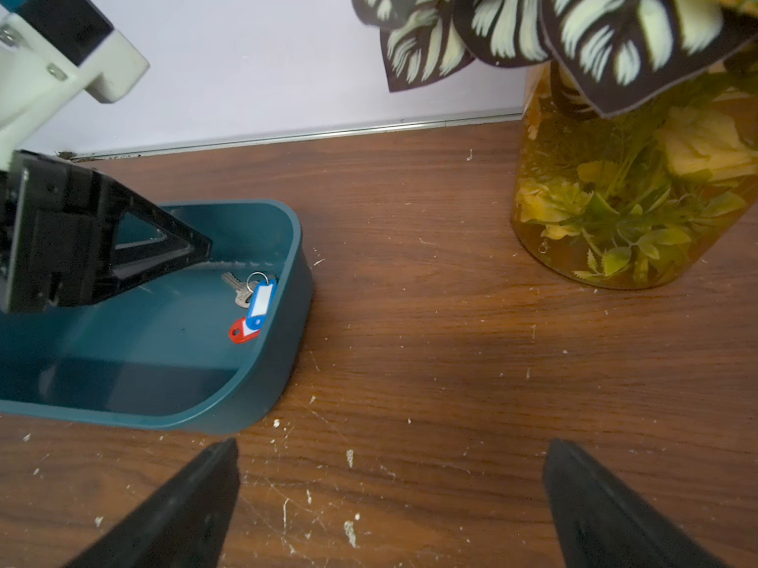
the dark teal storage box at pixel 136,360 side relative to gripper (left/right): left
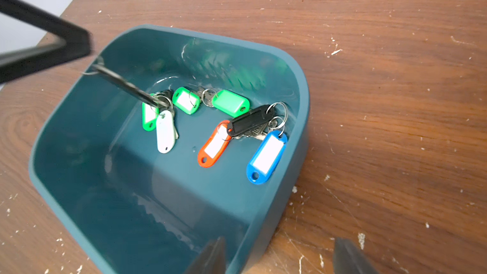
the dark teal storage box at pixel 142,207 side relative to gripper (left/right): left
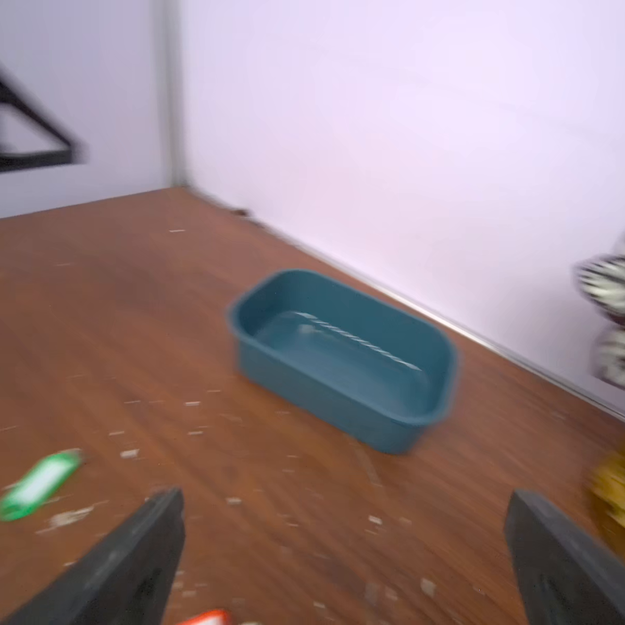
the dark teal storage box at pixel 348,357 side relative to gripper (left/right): right
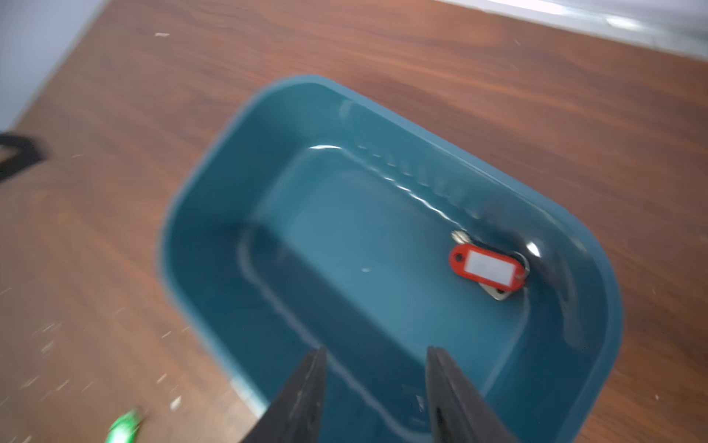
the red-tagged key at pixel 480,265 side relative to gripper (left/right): right
